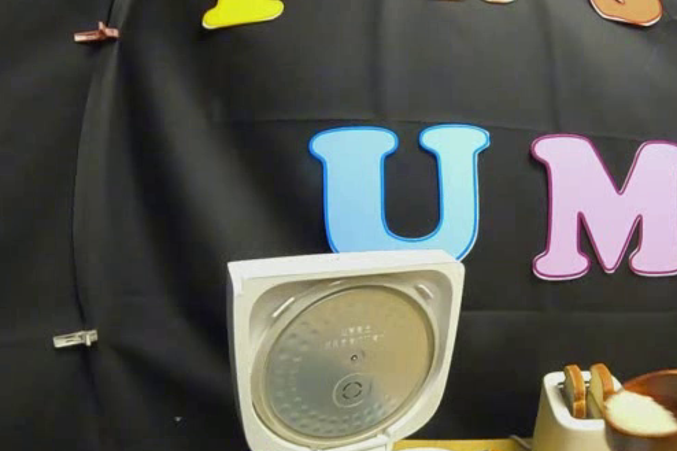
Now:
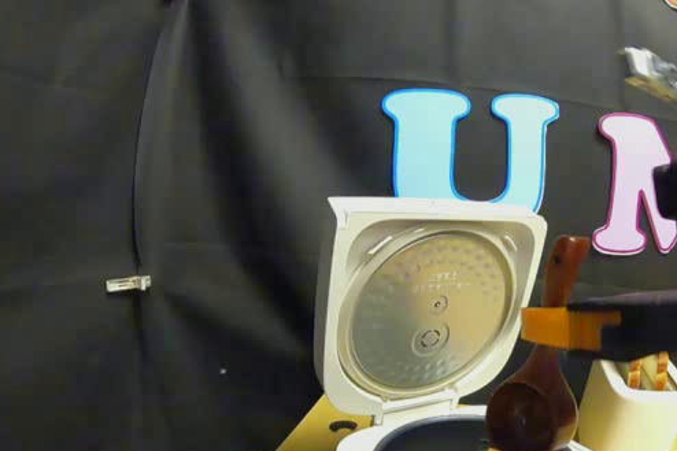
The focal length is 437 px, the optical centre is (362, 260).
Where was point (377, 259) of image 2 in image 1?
[282, 321]
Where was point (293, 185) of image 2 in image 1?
[227, 235]
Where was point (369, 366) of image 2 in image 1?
[292, 421]
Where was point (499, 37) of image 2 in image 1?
[426, 66]
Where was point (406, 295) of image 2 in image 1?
[319, 352]
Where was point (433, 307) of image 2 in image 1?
[350, 360]
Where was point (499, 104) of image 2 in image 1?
[428, 137]
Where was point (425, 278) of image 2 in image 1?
[337, 334]
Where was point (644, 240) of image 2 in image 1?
[587, 262]
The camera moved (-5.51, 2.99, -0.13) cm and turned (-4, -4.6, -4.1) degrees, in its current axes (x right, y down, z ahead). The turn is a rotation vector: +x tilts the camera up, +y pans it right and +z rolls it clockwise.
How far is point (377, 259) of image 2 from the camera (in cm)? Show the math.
Same point in image 1: (282, 321)
Lens distortion: too large to triangulate
Estimated depth ≈ 37.8 cm
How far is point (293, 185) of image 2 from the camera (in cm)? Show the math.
Same point in image 1: (227, 235)
Lens distortion: too large to triangulate
Estimated depth ≈ 81.8 cm
